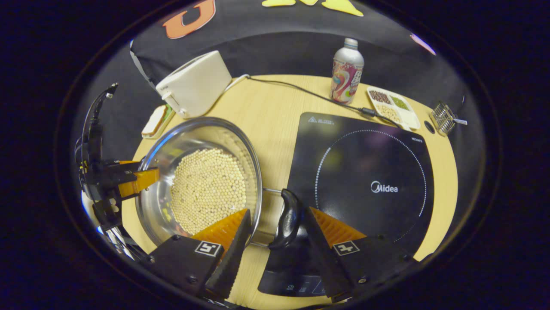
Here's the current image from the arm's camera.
### Camera-wise, the spot at pixel column 352, row 207 or the spot at pixel column 267, row 55, which is closer?
The spot at pixel column 352, row 207.

### Seen from the camera, which is farther off, the induction cooktop at pixel column 365, row 180 or the spot at pixel column 266, row 94?
The spot at pixel column 266, row 94.

### depth from camera for the spot at pixel column 260, row 152
25.8 cm.

### how far apart the spot at pixel column 352, row 207 and the induction cooktop at pixel column 365, row 180
4.5 cm.

